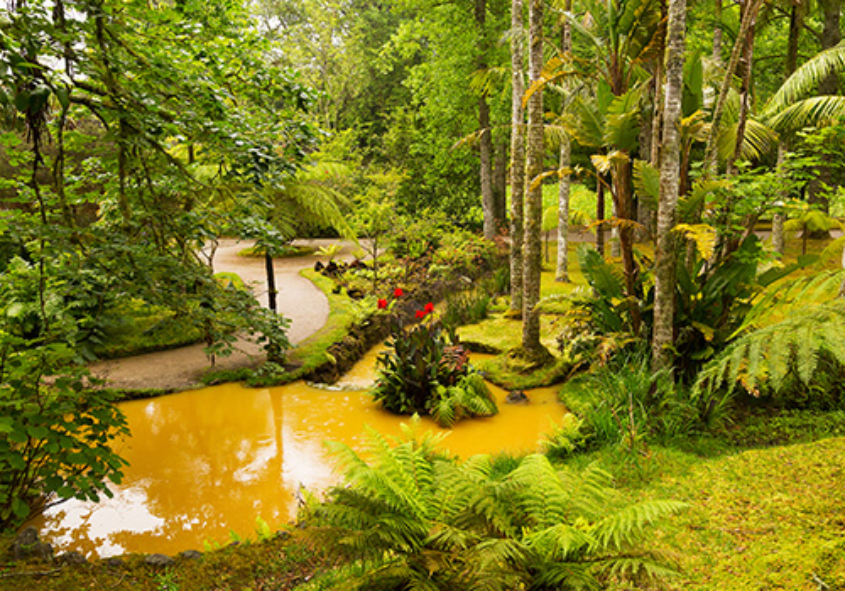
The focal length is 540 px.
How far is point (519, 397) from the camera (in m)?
6.480
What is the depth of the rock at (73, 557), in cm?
329.1
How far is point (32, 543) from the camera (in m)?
3.422
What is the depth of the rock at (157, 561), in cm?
340.6
